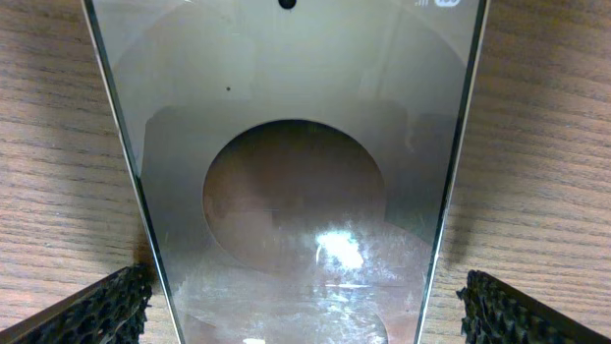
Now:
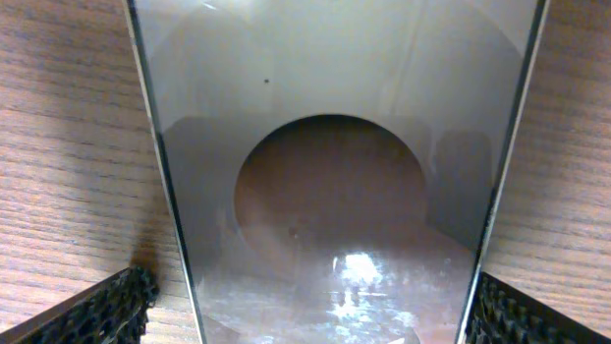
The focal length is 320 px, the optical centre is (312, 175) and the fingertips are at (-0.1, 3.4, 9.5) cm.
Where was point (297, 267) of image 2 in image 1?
[267, 263]
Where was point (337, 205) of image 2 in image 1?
[303, 204]
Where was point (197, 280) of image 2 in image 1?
[171, 278]
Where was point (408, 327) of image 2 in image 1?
[373, 315]
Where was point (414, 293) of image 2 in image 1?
[377, 283]
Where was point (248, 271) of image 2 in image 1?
[220, 268]
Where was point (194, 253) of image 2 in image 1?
[166, 253]
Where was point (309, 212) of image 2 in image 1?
[277, 211]
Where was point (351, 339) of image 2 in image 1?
[321, 328]
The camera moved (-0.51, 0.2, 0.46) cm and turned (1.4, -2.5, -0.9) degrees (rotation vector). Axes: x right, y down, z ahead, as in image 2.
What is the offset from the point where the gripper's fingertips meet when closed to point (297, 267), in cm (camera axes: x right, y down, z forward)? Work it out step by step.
Same point in image 1: (267, 263)
Lens distortion: small
Corrected for the turn = (267, 263) rotated by (-1.4, 2.5, 0.9) degrees = (279, 270)
Shift in x = 279 − 297 = -18 px
Pixels from centre = 279 − 312 = -33 px
Depth = (focal length × move right − pixels from centre × move ahead) / shift = (320 × (-0.51) − (-33) × 0.46) / (-18) = (-163.2 − (-15.18)) / (-18) = -148.02 / (-18) = 8.2 cm
Right of the camera = (x − centre x) × depth / focal length = (297 − 312) × 8.2 / 320 = -0.4 cm
Down from the camera = (y − centre y) × depth / focal length = (267 − 175) × 8.2 / 320 = 2.4 cm
From the fingertips = (right, down, depth) − fingertips = (-0.4, 2.4, 8.2) − (-0.1, 3.4, 9.5) = (-0.3, -1.0, -1.3) cm
If I closed now, would that point be between the fingertips? maybe
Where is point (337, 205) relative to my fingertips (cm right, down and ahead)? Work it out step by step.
Same point in image 1: (303, 204)
Lens distortion: small
Corrected for the turn = (303, 204) rotated by (-1.4, 2.5, 0.9) degrees = (316, 212)
Shift in x = 316 − 337 = -21 px
Pixels from centre = 316 − 312 = 4 px
Depth = (focal length × move right − pixels from centre × move ahead) / shift = (320 × (-0.51) − 4 × 0.46) / (-21) = (-163.2 − 1.84) / (-21) = -165.04 / (-21) = 7.9 cm
Right of the camera = (x − centre x) × depth / focal length = (337 − 312) × 7.9 / 320 = 0.6 cm
Down from the camera = (y − centre y) × depth / focal length = (205 − 175) × 7.9 / 320 = 0.7 cm
From the fingertips = (right, down, depth) − fingertips = (0.6, 0.7, 7.9) − (-0.1, 3.4, 9.5) = (0.7, -2.7, -1.6) cm
If I closed now, would that point be between the fingertips? no
